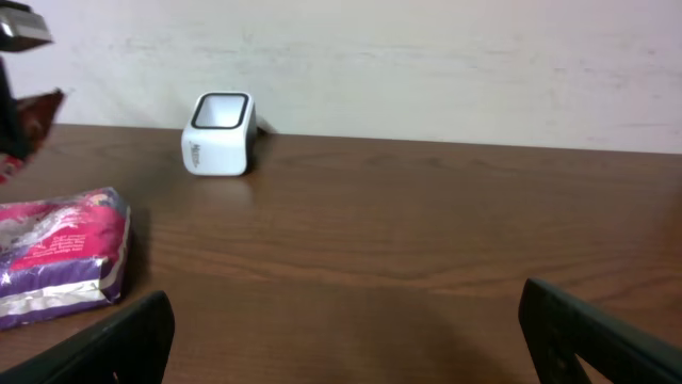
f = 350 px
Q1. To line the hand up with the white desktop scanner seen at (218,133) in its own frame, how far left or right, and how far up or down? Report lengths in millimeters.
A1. 162 mm to the left and 52 mm down

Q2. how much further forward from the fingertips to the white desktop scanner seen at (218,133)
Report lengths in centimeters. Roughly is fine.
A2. approximately 38 cm

